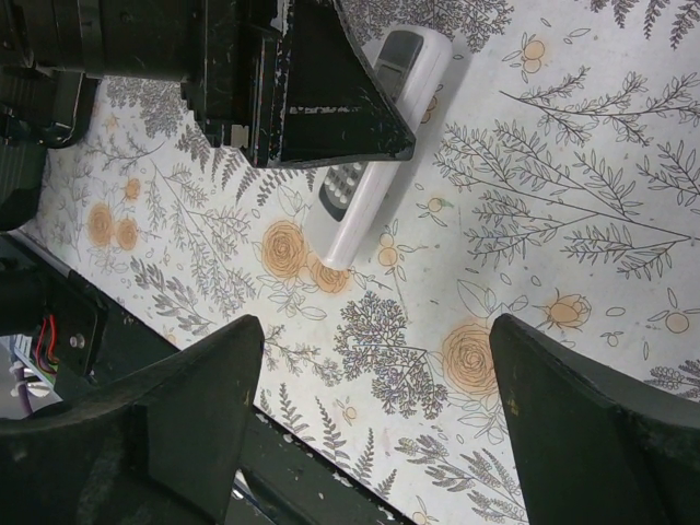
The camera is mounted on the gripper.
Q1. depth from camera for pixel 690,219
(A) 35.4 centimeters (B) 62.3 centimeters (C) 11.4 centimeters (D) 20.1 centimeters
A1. (D) 20.1 centimeters

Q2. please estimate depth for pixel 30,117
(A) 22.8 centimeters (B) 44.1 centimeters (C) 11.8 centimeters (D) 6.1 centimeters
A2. (B) 44.1 centimeters

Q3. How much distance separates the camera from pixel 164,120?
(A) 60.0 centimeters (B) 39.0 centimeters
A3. (B) 39.0 centimeters

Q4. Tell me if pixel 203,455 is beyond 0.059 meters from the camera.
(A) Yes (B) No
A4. (A) Yes

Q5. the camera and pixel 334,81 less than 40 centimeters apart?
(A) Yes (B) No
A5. (A) Yes

